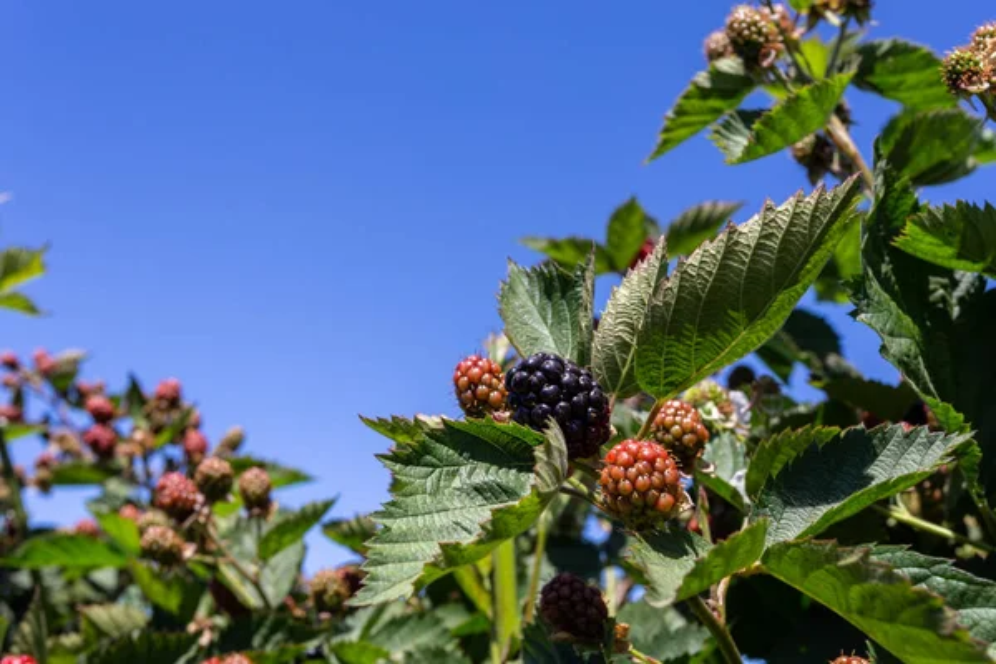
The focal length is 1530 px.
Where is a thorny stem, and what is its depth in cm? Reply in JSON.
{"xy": [932, 528], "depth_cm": 37.0}
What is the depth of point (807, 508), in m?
0.298
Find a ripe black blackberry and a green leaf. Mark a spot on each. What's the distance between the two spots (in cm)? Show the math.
Ripe black blackberry: at (560, 400), depth ≈ 29.5 cm
Green leaf: at (739, 289), depth ≈ 30.0 cm
Offset across the image ≈ 4.1 cm
Depth offset = 30.0 - 29.5 = 0.5 cm
Distance = sqrt(offset across the image^2 + depth offset^2) = sqrt(4.1^2 + 0.5^2) = 4.1 cm
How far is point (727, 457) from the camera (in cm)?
39.0
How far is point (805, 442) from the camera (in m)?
0.308
